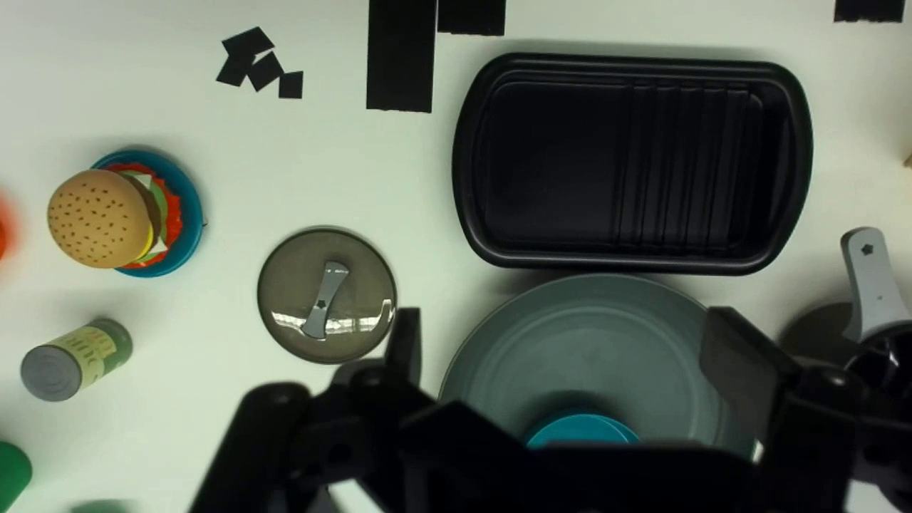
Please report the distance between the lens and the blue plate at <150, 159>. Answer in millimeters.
395mm
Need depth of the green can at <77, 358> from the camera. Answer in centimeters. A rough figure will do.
38cm
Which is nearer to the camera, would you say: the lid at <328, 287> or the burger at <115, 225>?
The burger
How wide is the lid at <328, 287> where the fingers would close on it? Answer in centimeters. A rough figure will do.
11cm
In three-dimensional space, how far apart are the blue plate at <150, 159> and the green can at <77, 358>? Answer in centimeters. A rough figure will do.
16cm
